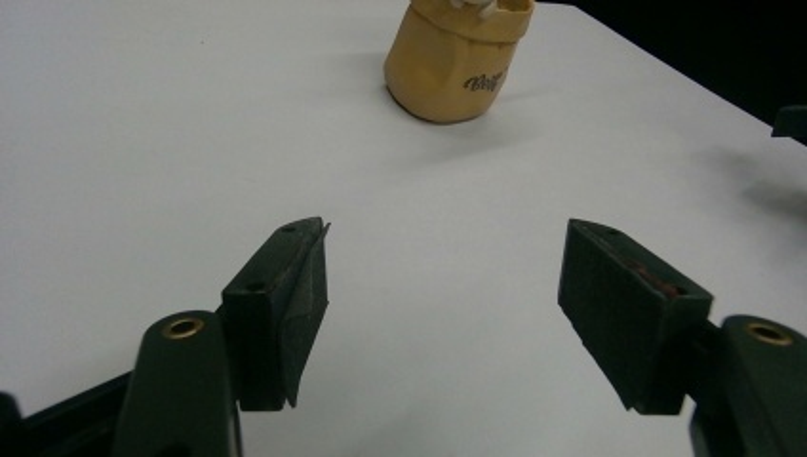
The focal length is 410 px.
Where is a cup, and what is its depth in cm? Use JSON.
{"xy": [455, 61], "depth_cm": 25.1}
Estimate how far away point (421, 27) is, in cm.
25.1
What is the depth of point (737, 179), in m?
0.35
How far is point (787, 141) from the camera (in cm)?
44.8
